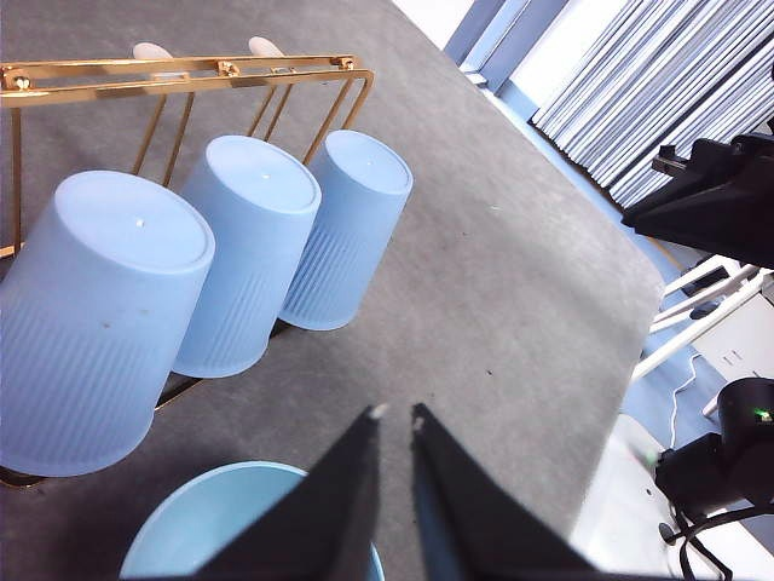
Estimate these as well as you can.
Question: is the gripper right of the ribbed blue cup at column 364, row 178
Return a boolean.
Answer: True

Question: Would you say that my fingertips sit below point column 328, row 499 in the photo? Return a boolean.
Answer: False

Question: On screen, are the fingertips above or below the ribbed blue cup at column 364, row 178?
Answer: Below

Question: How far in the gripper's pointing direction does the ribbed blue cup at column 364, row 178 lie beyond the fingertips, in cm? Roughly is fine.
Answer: 20 cm

